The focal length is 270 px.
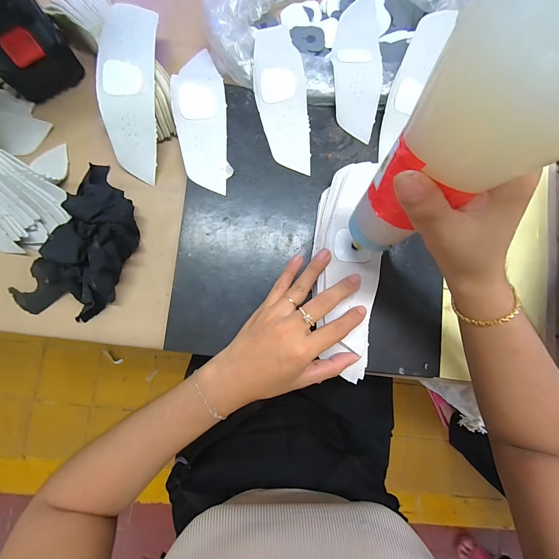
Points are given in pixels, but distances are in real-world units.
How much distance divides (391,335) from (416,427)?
994 mm

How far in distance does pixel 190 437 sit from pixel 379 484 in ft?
1.158

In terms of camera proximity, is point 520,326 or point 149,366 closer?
point 520,326

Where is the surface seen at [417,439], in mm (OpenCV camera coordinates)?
(536, 620, 1046)

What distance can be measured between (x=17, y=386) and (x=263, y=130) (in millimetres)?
1254

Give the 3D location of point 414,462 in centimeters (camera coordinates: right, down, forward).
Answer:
(52.0, 70.5, 103.7)

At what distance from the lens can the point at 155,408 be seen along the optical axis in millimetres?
253

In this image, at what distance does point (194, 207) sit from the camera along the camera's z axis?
294 millimetres

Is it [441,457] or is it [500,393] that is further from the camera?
[441,457]

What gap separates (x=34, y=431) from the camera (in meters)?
0.950

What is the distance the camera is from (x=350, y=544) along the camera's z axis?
0.668ft

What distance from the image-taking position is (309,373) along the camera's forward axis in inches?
9.93

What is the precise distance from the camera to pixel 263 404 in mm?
442

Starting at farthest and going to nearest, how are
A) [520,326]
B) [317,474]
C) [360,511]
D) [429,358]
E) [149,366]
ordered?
[149,366] → [317,474] → [429,358] → [360,511] → [520,326]

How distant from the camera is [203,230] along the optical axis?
0.291m

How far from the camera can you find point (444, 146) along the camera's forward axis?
140 millimetres

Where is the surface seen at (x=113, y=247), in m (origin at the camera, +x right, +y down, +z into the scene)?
(-0.171, -0.033, 0.277)

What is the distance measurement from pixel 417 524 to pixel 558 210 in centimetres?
120.5

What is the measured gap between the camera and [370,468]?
0.420 m

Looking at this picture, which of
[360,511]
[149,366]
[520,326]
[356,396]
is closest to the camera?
[520,326]

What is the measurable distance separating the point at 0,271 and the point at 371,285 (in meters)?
0.396

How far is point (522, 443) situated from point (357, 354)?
0.539ft

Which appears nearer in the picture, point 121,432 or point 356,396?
point 121,432
